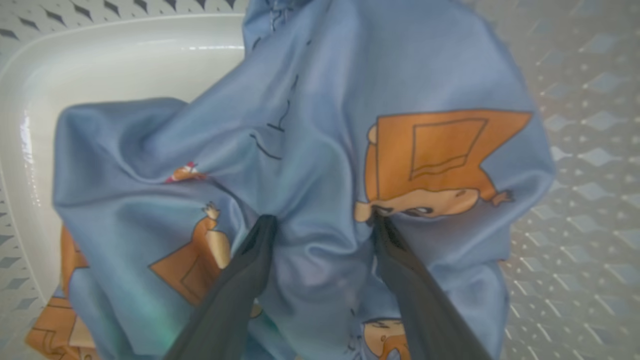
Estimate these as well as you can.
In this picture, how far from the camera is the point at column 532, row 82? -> 0.125 metres
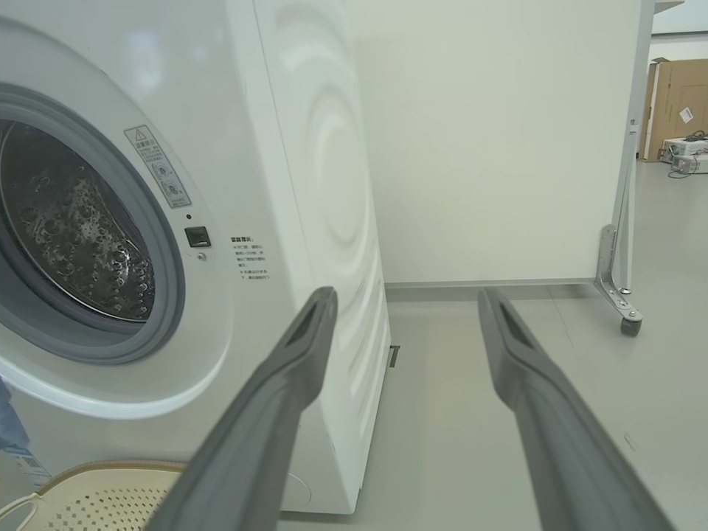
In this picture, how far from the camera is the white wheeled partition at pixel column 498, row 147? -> 0.899 metres
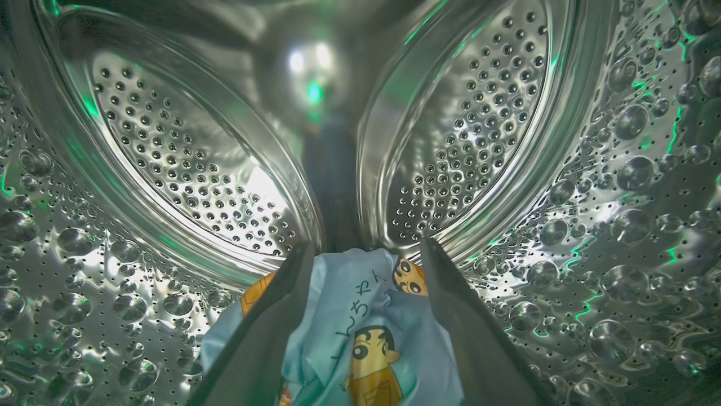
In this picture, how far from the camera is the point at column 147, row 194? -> 0.245 metres
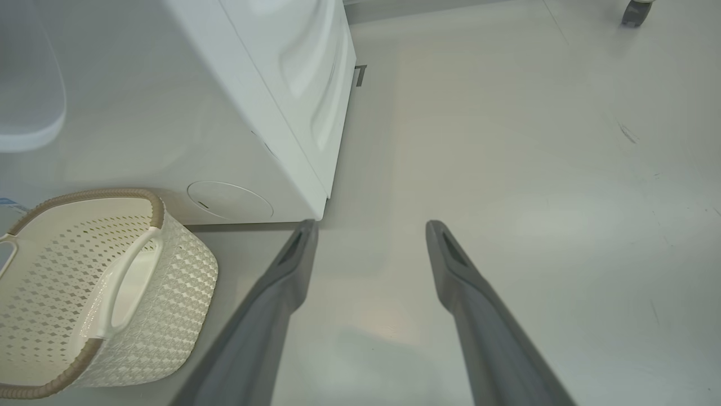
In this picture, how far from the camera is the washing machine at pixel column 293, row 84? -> 0.339 metres
